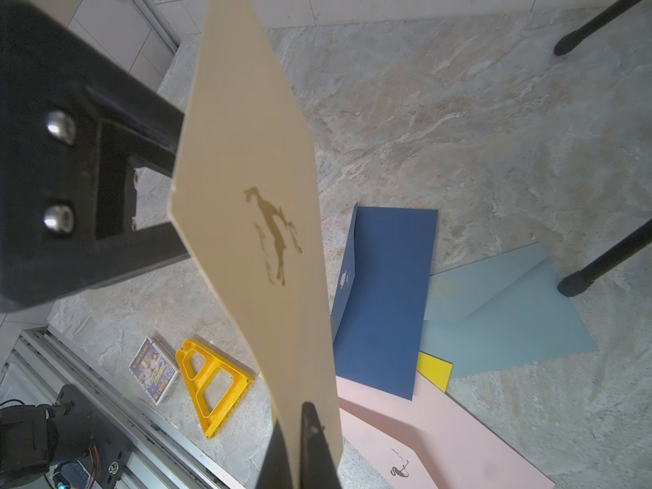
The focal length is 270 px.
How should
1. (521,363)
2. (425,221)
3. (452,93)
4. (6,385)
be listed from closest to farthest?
(521,363), (425,221), (452,93), (6,385)

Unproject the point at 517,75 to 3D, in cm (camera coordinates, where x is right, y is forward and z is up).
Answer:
(25.7, 42.0, 21.4)

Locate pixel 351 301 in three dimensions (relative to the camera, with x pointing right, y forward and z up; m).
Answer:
(0.032, 0.374, -0.074)

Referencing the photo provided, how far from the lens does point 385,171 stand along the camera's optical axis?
426 millimetres

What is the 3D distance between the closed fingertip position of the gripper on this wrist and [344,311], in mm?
283

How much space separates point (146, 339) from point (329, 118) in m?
0.47

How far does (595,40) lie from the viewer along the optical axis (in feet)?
1.33

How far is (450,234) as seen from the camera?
375mm

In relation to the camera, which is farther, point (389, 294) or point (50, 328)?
point (50, 328)

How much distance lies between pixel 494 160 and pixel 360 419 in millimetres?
352

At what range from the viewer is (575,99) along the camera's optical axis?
390 mm

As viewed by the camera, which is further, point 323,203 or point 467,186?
point 323,203

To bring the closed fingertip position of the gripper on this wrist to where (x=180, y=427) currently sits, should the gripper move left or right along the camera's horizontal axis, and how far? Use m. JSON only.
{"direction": "left", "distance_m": 0.211}

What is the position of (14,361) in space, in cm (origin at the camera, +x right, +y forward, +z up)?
(-66.1, 49.4, -23.0)

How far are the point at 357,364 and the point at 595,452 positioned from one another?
22.8cm

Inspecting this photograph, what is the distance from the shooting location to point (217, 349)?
0.41m

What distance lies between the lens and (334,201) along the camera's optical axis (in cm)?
43.3

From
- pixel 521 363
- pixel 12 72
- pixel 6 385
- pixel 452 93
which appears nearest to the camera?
pixel 12 72

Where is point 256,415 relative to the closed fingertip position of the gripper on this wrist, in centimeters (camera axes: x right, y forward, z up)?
(-8.7, 26.9, -16.6)

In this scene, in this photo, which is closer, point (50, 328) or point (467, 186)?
point (467, 186)

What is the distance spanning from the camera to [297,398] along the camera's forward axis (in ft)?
0.28

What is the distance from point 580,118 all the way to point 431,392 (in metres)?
0.36

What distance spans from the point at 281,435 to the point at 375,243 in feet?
1.10

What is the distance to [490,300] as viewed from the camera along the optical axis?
0.34 meters

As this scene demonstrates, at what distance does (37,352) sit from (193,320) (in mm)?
391

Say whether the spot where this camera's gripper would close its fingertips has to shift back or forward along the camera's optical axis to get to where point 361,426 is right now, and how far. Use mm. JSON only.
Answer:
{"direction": "forward", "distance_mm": 234}

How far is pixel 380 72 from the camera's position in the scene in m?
0.48
